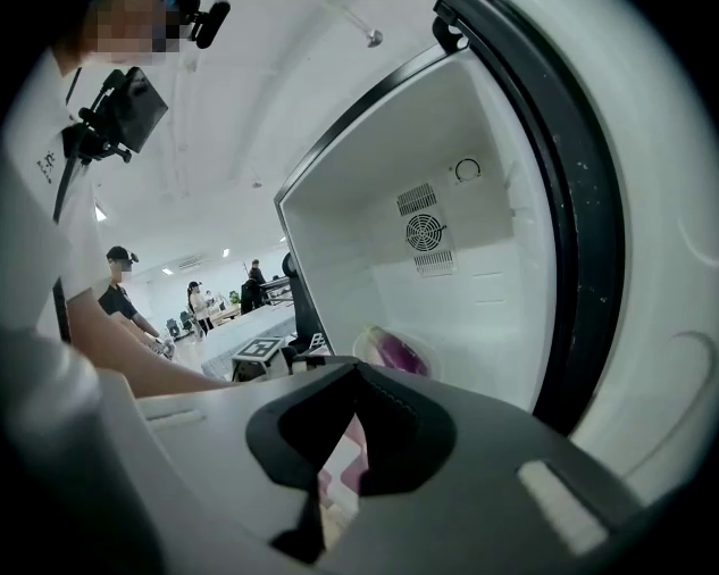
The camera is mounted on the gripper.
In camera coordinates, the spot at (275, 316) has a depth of 140.3 cm.
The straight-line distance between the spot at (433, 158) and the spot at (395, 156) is 8.5 cm.
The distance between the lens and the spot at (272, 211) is 393.8 cm.
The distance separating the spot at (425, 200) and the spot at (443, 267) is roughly 15.6 cm.
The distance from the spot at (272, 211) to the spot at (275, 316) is 369.4 cm.
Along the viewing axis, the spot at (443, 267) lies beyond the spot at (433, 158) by 10.7 cm.
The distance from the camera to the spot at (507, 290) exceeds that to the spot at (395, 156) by 4.5 cm.
